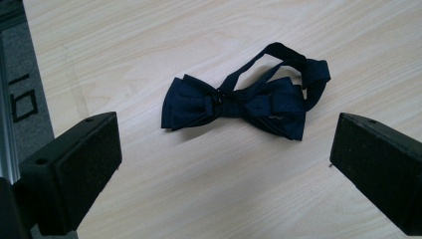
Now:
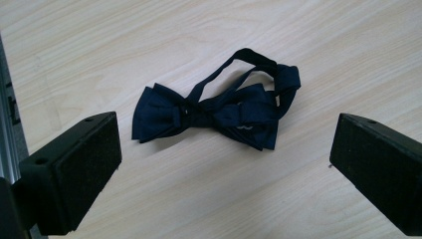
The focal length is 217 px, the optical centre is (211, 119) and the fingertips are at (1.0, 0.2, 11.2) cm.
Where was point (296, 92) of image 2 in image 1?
[326, 85]
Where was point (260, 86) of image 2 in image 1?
[288, 79]
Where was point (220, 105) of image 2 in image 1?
[252, 95]
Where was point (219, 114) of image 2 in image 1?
[250, 104]
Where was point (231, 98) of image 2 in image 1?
[261, 89]
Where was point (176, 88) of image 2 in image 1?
[205, 79]
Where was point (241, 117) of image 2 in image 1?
[272, 107]
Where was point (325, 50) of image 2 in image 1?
[349, 48]
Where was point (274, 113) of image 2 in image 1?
[303, 104]
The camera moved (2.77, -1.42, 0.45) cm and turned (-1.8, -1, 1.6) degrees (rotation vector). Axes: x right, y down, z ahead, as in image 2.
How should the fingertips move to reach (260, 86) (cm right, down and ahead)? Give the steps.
In image 1: (288, 79)
Lens distortion: small
Corrected for the turn = (288, 79) rotated by (1.8, 1, -1.6) degrees = (292, 69)
Parallax in x = 292 - 260 = 32 px
Pixels from centre = 292 - 211 = 81 px
Depth = (focal length * move right - pixels from centre * move ahead) / parallax = (217 * 2.77 - 81 * 0.45) / 32 = (601.09 - 36.45) / 32 = 564.64 / 32 = 17.6 cm
Right of the camera = (x - centre x) * depth / focal length = (260 - 211) * 17.6 / 217 = 4.0 cm
Down from the camera = (y - centre y) * depth / focal length = (86 - 119) * 17.6 / 217 = -2.7 cm
From the fingertips = (right, down, depth) - fingertips = (4.0, -2.7, 17.6) - (1.0, 0.2, 11.2) = (3.0, -2.9, 6.4) cm
Between the fingers? no
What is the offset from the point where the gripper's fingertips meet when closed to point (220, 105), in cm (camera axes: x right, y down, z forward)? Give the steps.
In image 1: (252, 95)
Lens distortion: small
Corrected for the turn = (252, 95) rotated by (1.8, 1, -1.6) degrees = (255, 87)
Parallax in x = 255 - 220 = 35 px
Pixels from centre = 255 - 211 = 44 px
Depth = (focal length * move right - pixels from centre * move ahead) / parallax = (217 * 2.77 - 44 * 0.45) / 35 = (601.09 - 19.8) / 35 = 581.29 / 35 = 16.6 cm
Right of the camera = (x - centre x) * depth / focal length = (220 - 211) * 16.6 / 217 = 0.7 cm
Down from the camera = (y - centre y) * depth / focal length = (105 - 119) * 16.6 / 217 = -1.1 cm
From the fingertips = (right, down, depth) - fingertips = (0.7, -1.1, 16.6) - (1.0, 0.2, 11.2) = (-0.3, -1.3, 5.4) cm
Between the fingers? no
